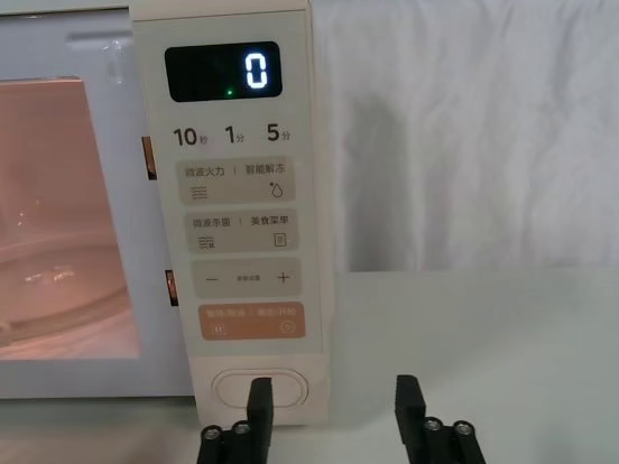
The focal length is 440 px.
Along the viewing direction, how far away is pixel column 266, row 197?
About 22.1 cm
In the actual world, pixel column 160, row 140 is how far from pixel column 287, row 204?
About 6.8 cm
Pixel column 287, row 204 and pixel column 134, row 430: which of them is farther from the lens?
Pixel column 134, row 430
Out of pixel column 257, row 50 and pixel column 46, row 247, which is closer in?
Pixel column 257, row 50
